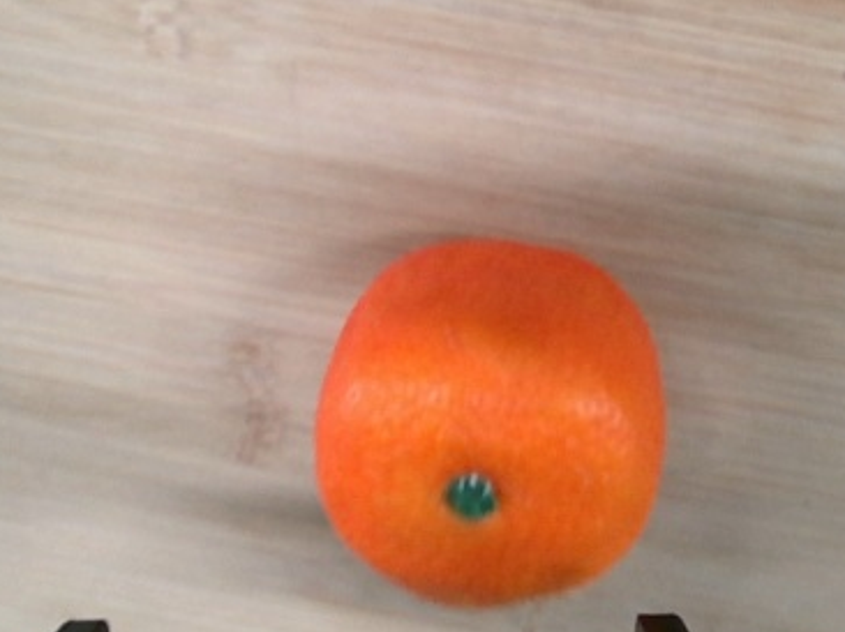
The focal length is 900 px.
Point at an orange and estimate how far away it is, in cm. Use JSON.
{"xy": [490, 397], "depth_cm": 15.0}
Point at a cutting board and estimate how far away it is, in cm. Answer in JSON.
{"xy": [107, 118], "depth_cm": 18.7}
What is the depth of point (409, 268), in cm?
17.4
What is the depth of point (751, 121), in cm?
17.5
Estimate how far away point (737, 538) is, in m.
0.22
